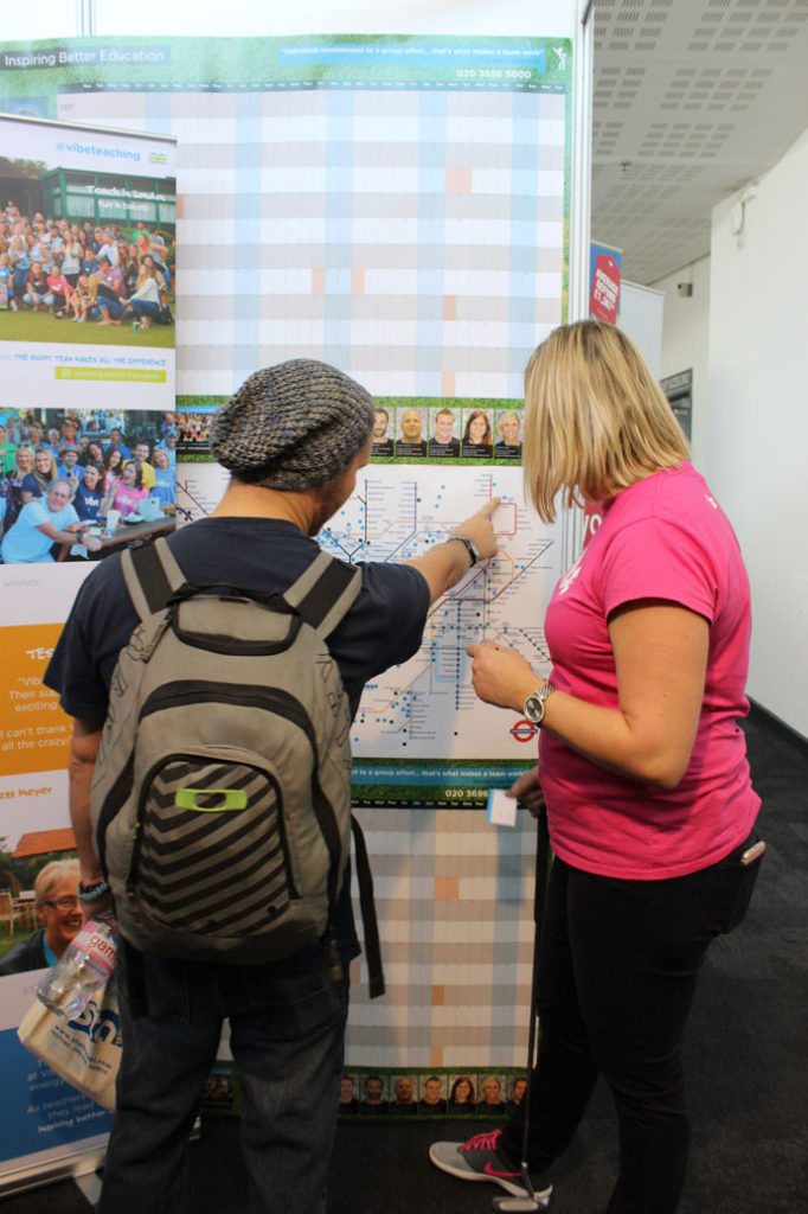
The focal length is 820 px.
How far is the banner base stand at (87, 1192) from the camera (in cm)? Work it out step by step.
Edges: (93, 1172), (93, 1208)
Physical size ≈ 7.3 cm
Size in pixels = 1208 − 1172 = 36 px
Distance = focal length × physical size ÷ size in pixels = 820 × 7.3 ÷ 36 = 166.3 cm
